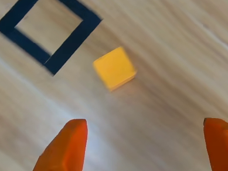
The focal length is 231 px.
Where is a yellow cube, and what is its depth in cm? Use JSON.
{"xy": [115, 68], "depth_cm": 27.6}
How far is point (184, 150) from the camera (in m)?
0.32
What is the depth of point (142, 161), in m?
0.32
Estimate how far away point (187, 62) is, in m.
0.32
